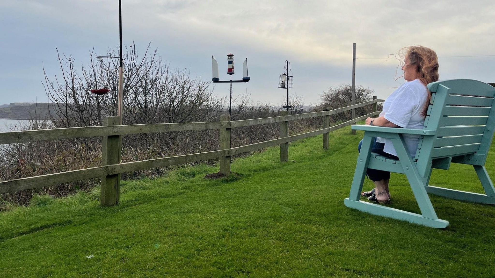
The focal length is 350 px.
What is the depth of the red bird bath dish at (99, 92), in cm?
577.0
